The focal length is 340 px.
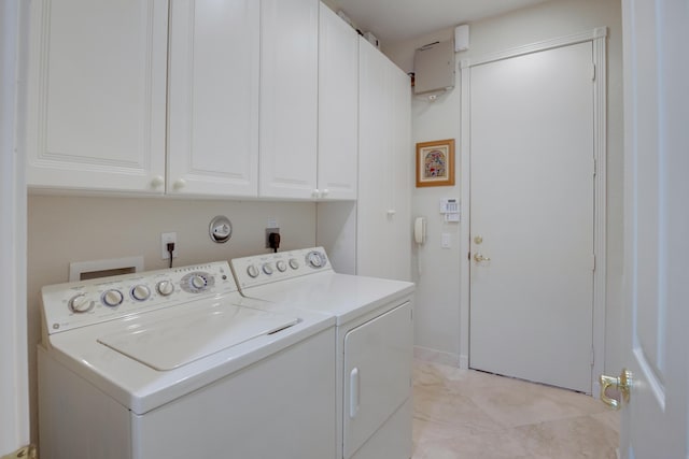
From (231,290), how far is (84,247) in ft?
1.84

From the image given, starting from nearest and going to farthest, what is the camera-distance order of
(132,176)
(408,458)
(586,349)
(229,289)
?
(132,176), (229,289), (408,458), (586,349)

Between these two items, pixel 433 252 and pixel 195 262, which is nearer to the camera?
pixel 195 262

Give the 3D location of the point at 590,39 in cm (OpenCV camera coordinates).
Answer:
(166, -128, 227)

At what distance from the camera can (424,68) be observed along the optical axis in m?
2.79

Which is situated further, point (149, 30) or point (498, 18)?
point (498, 18)

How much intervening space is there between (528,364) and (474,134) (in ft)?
5.92

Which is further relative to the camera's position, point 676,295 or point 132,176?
point 132,176

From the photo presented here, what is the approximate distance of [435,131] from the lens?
2.83 meters

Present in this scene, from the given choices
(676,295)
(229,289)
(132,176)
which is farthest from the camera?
(229,289)

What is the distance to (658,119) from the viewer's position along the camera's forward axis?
0.53 m

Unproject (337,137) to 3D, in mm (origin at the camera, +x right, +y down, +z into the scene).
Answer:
(-40, -536, 1953)

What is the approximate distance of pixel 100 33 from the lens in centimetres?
97

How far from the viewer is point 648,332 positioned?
59cm

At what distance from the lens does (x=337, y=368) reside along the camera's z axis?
1239mm

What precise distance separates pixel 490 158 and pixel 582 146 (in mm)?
587

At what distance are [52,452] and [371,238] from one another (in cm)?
176

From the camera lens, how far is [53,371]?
0.96 metres

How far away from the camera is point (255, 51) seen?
4.69ft

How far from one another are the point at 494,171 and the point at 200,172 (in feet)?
7.14

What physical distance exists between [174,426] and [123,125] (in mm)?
856

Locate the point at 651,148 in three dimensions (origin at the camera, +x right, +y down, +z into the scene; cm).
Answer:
(51, -13, 56)

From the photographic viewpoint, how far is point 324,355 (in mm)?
1184
